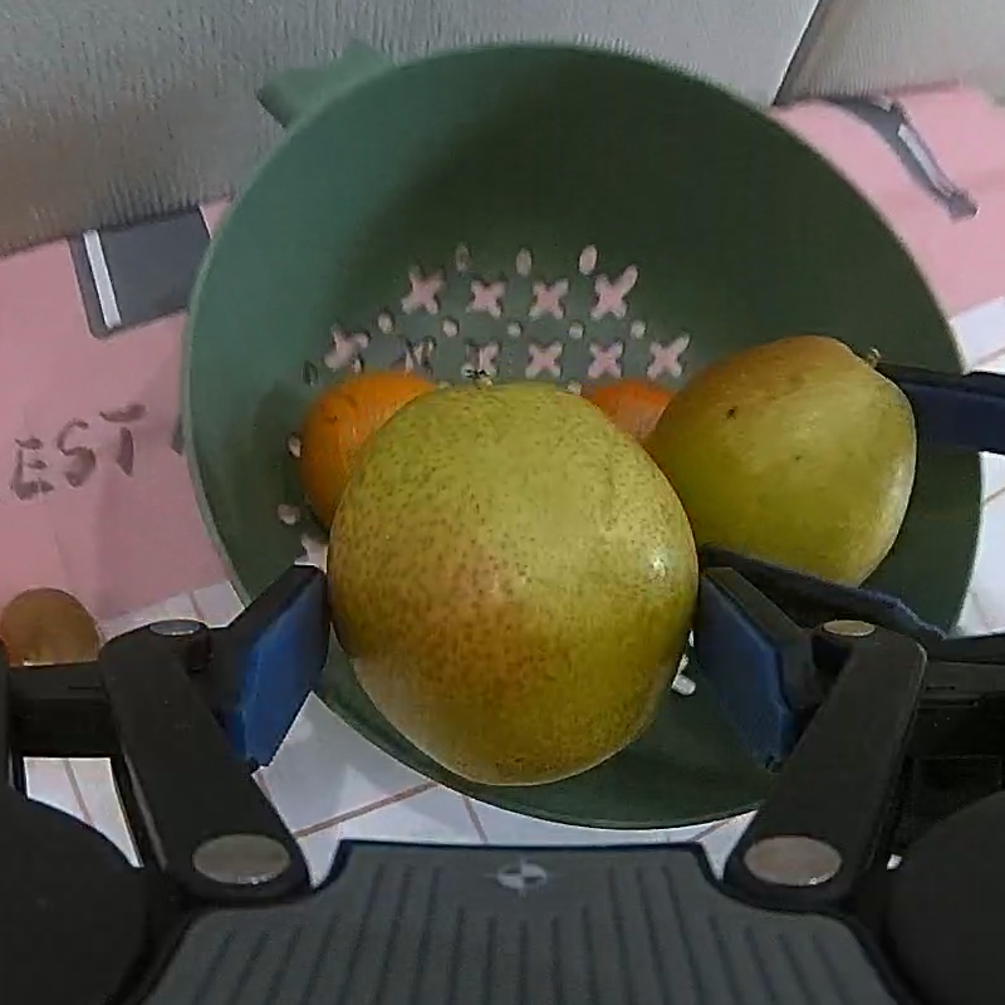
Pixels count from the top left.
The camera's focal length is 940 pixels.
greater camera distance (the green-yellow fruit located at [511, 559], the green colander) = green colander
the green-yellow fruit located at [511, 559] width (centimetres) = 5
